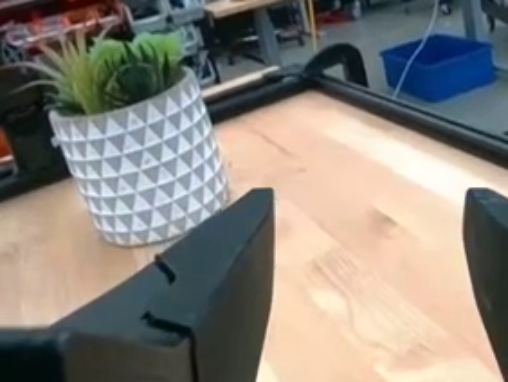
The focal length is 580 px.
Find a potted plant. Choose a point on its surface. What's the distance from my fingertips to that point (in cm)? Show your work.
Where the fingertips would meet: pixel (367, 208), depth ≈ 10.9 cm
Potted plant: pixel (130, 110), depth ≈ 46.0 cm
Forward = object depth - fingertip depth = 46.0 - 10.9 = 35.1 cm
Right of the fingertips ≈ -15.3 cm
Down from the fingertips ≈ -1.7 cm
Distance = sqrt(forward^2 + right^2 + down^2) = sqrt(35.1^2 + (-15.3)^2 + (-1.7)^2) = 38.3 cm
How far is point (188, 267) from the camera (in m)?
0.072
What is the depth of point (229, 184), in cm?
55.7
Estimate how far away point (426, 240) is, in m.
0.416
